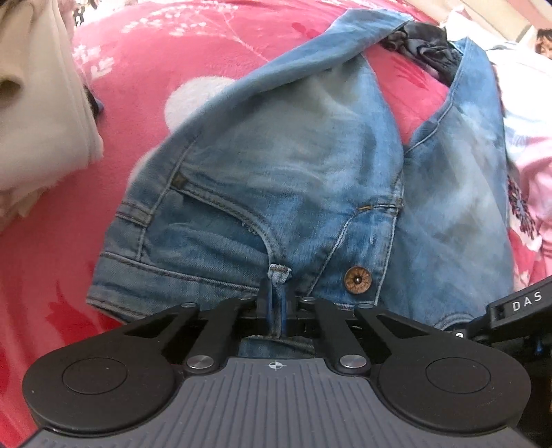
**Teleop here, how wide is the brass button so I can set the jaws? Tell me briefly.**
That'd be about 19 mm.

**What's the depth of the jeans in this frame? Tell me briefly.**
Depth: 187 mm.

